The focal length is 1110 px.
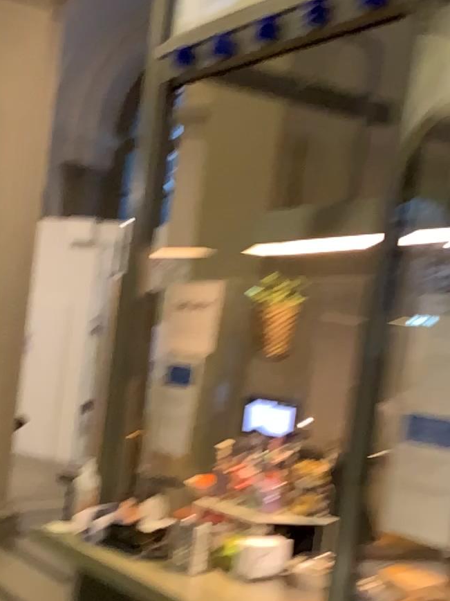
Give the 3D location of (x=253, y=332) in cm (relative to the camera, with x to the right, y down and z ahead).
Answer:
(11, 13, 442)

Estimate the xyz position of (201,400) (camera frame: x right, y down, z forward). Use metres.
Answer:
(-0.09, 0.40, 4.44)

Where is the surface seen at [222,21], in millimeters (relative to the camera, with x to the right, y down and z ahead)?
(-13, -760, 3162)

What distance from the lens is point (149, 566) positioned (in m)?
2.94

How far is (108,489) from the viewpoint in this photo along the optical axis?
3.61m

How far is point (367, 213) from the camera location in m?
3.90

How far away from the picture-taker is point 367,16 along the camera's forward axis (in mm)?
2630

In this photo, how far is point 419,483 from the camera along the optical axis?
2404mm

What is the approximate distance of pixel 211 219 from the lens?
4.60 m

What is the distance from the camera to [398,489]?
241cm

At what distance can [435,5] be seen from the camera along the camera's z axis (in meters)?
2.54

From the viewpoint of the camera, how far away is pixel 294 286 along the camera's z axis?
4.37 metres
